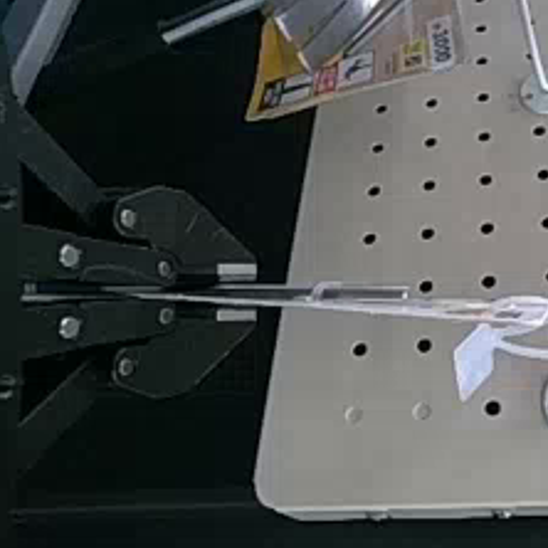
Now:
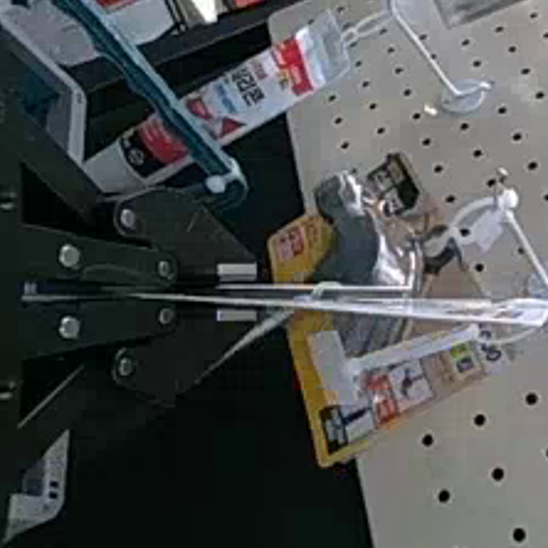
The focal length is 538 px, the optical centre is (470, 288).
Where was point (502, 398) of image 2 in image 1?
[458, 173]
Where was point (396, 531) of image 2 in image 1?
[314, 257]
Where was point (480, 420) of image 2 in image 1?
[430, 190]
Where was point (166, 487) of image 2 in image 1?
[128, 179]
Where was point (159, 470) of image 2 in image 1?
[126, 164]
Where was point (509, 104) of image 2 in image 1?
out of view
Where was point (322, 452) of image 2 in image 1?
[252, 110]
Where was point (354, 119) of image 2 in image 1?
out of view
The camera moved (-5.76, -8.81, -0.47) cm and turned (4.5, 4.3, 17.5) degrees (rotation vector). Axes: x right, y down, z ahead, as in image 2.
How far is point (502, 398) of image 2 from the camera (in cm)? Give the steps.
In image 1: (458, 173)
Lens distortion: small
Without the rotation = (458, 173) rotated by (-4.5, -4.3, -17.5) degrees = (391, 230)
Disparity in y = 230 - 398 = -168 px
Pixels from centre = 230 - 288 = -58 px
Depth = (focal length · move down - pixels from centre · move ahead) / disparity = (538 · (-8.81) - (-58) · (-0.47)) / (-168) = (-4739.78 - 27.26) / (-168) = -4767.04 / (-168) = 28.4 cm
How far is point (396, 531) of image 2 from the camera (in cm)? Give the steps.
In image 1: (314, 257)
Lens distortion: small
Without the rotation = (314, 257) rotated by (-4.5, -4.3, -17.5) degrees = (274, 354)
Disparity in y = 354 - 531 = -177 px
Pixels from centre = 354 - 288 = 66 px
Depth = (focal length · move down - pixels from centre · move ahead) / disparity = (538 · (-8.81) - 66 · (-0.47)) / (-177) = (-4739.78 - (-31.02)) / (-177) = -4708.76 / (-177) = 26.6 cm
